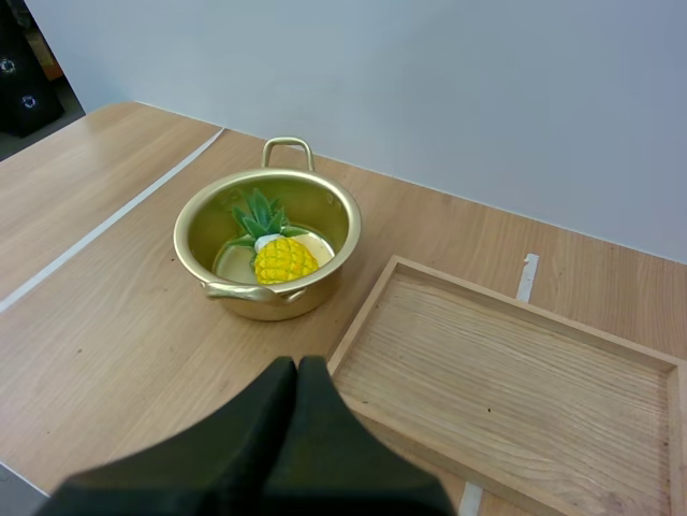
(1) What's the camera-distance offset of point column 338, row 143 beyond point column 487, row 61? Answer in a sentence.
Solution: The gap is 15.0 centimetres.
(2) Quick one: depth of point column 104, row 455? Answer in a sentence.
Solution: It's about 30.6 centimetres away.
(3) How far back from the lens is point column 522, row 445? Tell me briefly.
Solution: 30.8 centimetres from the camera.
(4) Can you tell me whether point column 253, row 295 or point column 346, row 198 is closer to the camera? Tell me briefly.
Solution: point column 253, row 295
